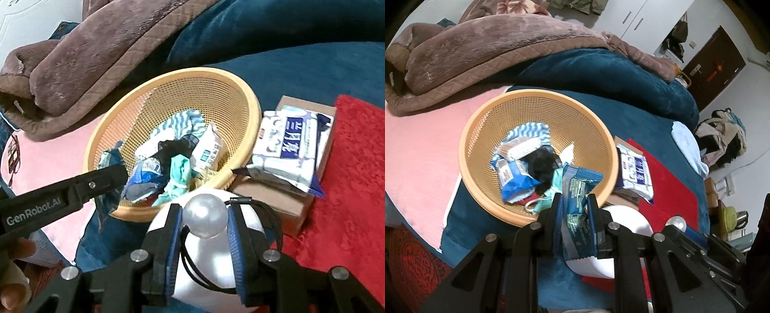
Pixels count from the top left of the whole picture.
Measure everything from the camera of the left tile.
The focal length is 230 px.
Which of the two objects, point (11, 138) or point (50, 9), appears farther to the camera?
point (50, 9)

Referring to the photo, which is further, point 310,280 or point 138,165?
point 138,165

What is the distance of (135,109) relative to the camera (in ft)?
1.388

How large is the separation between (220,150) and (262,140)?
109mm

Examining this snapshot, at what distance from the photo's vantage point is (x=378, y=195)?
24.5 cm

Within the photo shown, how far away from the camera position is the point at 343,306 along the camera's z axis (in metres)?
0.046

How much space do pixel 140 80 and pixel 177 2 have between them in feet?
0.784

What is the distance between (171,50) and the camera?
21.93 inches

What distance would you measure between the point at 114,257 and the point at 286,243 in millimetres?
264

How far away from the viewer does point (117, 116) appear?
0.405m

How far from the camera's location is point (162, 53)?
560mm

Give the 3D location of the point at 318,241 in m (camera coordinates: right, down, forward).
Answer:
(0.161, 0.110, 0.249)

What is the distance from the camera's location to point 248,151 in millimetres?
244

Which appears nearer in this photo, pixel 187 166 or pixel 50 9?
pixel 187 166

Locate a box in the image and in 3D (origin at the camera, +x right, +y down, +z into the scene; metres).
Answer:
(295,215), at (0.105, 0.060, 0.211)

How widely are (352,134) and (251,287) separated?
36.6 centimetres

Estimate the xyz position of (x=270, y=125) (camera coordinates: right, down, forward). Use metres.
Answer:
(0.088, -0.035, 0.247)

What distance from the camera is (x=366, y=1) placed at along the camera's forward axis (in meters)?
0.360
